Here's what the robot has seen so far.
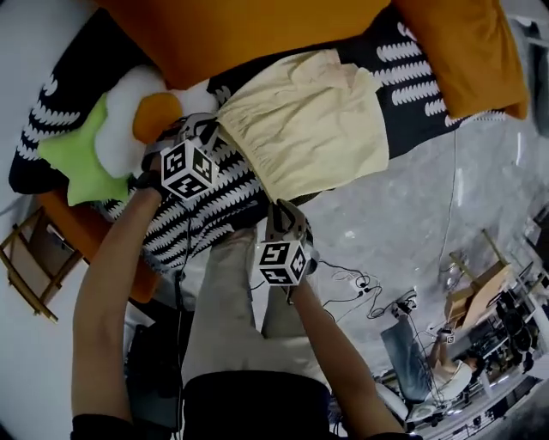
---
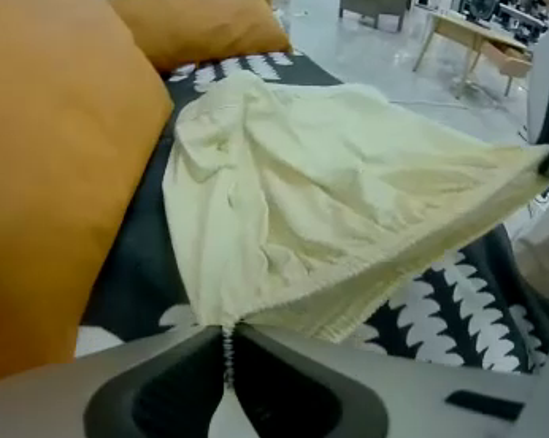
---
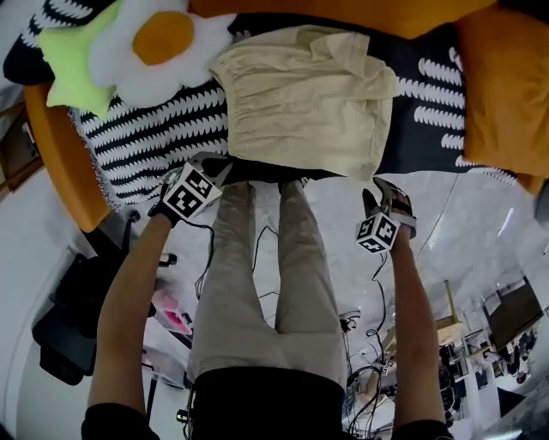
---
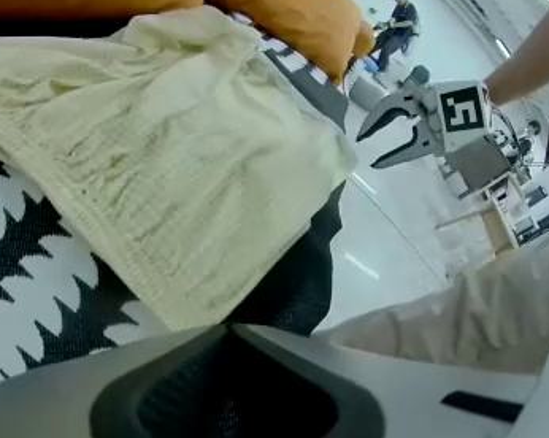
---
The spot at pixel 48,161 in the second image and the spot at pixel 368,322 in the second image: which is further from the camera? Probably the spot at pixel 368,322 in the second image.
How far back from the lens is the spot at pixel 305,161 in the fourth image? Approximately 30.9 centimeters.
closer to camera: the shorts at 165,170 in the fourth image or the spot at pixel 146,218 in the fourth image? The nearer one is the spot at pixel 146,218 in the fourth image.
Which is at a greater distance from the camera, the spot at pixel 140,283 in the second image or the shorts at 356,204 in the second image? The shorts at 356,204 in the second image is the more distant one.
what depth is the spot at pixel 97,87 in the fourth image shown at I'd say 17.0 centimeters.
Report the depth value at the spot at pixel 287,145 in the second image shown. 30.7 centimeters.
